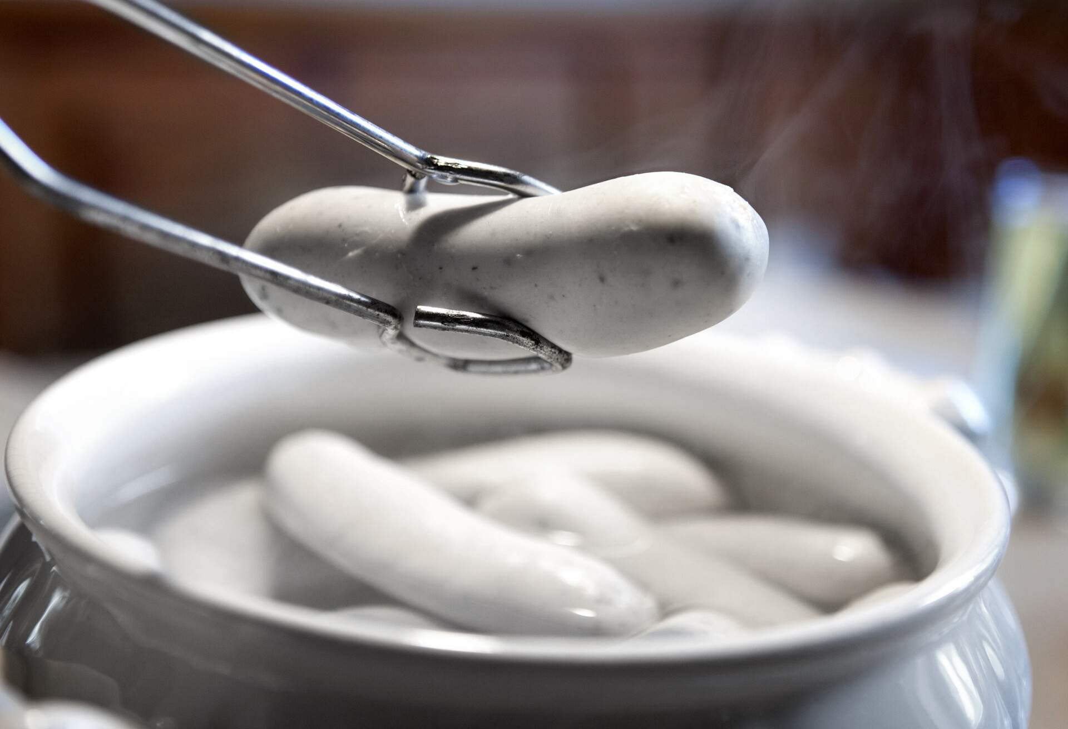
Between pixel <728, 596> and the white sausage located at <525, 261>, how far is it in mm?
121
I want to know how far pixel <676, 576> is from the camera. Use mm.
405
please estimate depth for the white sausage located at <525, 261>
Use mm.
320
